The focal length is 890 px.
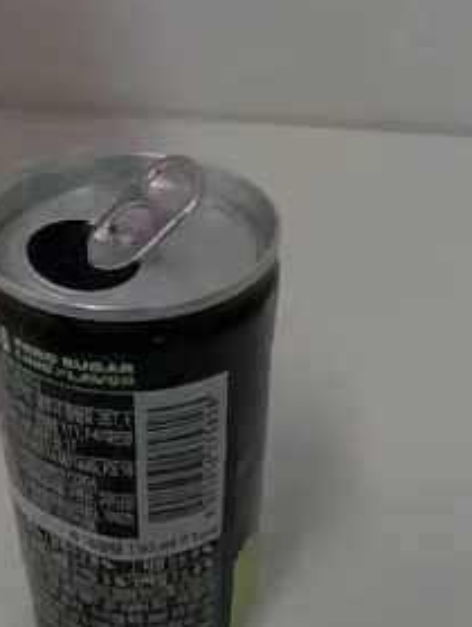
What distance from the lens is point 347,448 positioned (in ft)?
0.835

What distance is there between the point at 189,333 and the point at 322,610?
103 millimetres

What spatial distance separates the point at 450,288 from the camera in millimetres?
324

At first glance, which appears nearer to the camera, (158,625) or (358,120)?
(158,625)

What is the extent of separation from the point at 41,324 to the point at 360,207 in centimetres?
25.4

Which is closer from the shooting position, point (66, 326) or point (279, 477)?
point (66, 326)

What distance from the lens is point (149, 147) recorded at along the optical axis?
41.2cm

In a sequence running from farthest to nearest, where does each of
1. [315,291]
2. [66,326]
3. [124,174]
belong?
[315,291] > [124,174] > [66,326]

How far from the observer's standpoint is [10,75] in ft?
1.413

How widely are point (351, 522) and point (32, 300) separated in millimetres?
128

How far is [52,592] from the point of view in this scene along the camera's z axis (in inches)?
7.04

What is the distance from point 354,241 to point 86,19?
17.1 centimetres

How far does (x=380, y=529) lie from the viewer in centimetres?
23.1

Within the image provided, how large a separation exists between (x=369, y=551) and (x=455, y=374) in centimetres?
8.0

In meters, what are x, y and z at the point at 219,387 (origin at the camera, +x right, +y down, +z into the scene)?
(-0.003, 0.012, 0.146)

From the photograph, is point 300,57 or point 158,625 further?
point 300,57

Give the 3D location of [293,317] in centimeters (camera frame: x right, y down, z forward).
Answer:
(1.9, 0.2, 30.6)

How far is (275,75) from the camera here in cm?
42.1

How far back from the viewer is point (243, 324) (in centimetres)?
14.3

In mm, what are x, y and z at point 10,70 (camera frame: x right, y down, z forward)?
(-111, -119, 429)

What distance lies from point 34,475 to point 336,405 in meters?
0.129

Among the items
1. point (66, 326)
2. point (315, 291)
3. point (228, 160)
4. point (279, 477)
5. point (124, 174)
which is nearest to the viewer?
point (66, 326)

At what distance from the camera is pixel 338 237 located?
0.350 meters
